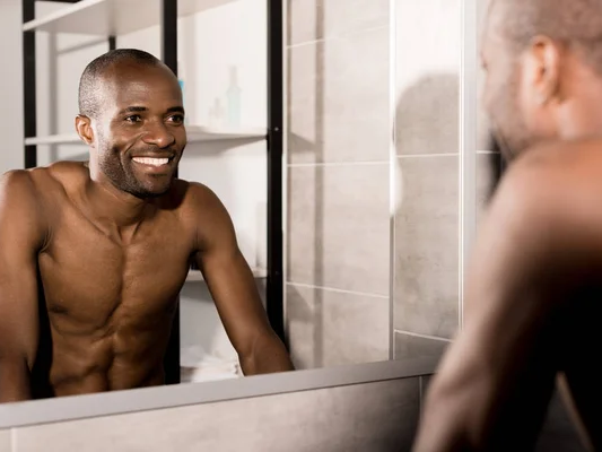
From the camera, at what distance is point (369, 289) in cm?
155

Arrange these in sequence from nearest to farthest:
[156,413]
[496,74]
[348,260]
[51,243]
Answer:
[496,74], [156,413], [51,243], [348,260]

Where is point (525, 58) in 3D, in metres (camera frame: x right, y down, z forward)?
(0.15, -0.12, 0.58)

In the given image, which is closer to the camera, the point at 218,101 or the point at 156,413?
the point at 156,413

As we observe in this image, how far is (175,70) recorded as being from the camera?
149cm

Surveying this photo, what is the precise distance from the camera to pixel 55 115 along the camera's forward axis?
1416 mm

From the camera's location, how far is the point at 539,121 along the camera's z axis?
0.58 m

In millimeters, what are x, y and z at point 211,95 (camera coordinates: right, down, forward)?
(-186, -272, 1758)

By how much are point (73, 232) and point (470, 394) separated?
34.7 inches

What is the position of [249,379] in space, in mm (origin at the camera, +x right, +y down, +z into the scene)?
(-66, 196, 1078)

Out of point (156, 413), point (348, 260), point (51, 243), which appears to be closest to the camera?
point (156, 413)

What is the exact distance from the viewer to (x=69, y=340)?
1244 millimetres

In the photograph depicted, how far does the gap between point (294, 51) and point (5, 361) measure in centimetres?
90

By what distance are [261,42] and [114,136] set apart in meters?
0.55

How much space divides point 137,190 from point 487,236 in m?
0.88

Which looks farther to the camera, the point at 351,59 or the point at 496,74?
the point at 351,59

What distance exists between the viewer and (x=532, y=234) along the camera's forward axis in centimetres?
48

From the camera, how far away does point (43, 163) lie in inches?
53.7

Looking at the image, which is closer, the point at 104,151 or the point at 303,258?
the point at 104,151

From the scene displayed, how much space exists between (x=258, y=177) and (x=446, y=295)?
56 cm

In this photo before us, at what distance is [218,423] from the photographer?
41.0 inches

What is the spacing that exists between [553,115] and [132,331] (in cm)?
90

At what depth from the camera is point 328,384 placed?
113 cm
